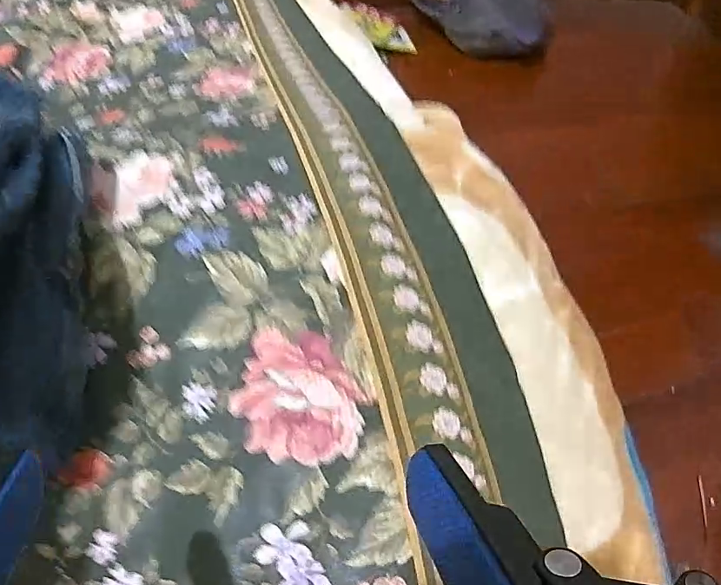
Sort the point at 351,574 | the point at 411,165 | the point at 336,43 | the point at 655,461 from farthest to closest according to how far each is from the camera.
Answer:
1. the point at 655,461
2. the point at 336,43
3. the point at 411,165
4. the point at 351,574

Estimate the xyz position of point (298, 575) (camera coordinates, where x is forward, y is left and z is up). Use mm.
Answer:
(156, 16, -91)

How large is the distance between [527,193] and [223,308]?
882mm

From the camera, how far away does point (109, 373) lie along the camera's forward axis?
8.17 inches

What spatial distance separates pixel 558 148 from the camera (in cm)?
105.8

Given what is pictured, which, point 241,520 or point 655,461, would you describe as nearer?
point 241,520

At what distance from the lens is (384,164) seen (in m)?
0.28

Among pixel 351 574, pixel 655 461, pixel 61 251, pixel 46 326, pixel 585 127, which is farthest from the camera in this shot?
pixel 585 127

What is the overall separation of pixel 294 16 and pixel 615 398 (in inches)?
15.84

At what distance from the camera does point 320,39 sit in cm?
41.4

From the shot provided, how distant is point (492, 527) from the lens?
3.35 inches

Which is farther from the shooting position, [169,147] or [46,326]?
[169,147]

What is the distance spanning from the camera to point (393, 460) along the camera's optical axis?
0.18m

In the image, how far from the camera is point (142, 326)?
0.716 feet

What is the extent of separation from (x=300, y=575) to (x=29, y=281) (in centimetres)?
14.9

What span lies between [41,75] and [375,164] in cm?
32.9

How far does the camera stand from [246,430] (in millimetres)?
186

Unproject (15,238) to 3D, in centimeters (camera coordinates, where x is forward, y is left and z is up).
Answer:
(17.9, 13.4, 2.3)

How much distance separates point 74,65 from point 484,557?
1.595 ft

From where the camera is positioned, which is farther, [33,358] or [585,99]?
[585,99]

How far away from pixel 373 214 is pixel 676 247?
2.955ft

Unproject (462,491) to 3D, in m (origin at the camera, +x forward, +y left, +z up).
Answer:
(0.095, -0.021, -0.036)

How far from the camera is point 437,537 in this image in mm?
97
